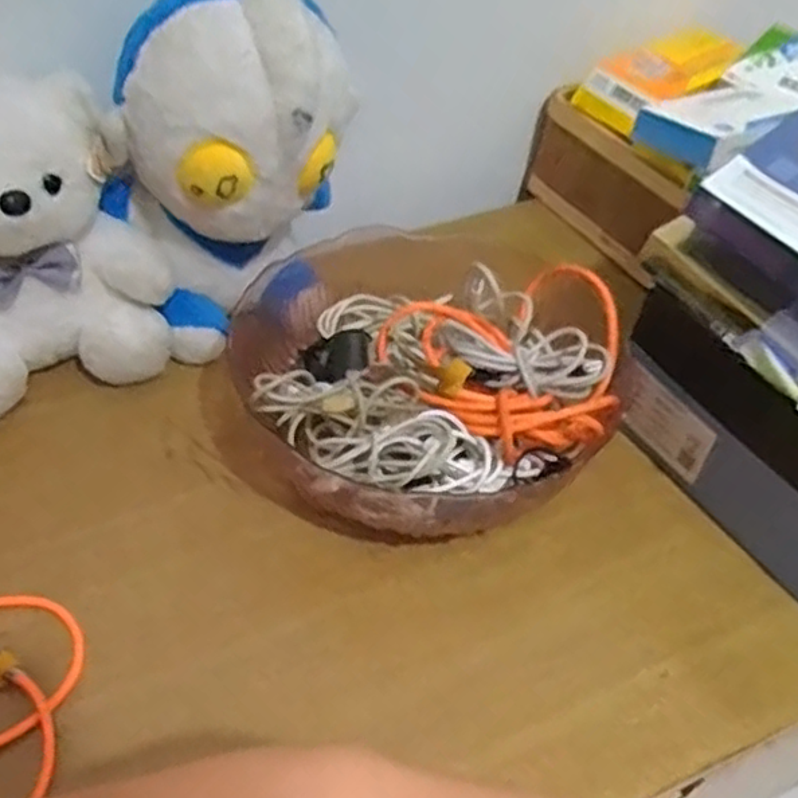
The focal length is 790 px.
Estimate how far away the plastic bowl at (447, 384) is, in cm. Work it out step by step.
Edge pixels: (226, 355), (622, 355)
Physical span ≈ 27.1 cm
Span in the image = 622 - 226 = 396 px
Distance = focal length × physical span / span in the image = 790 × 27.1 / 396 = 54.1 cm
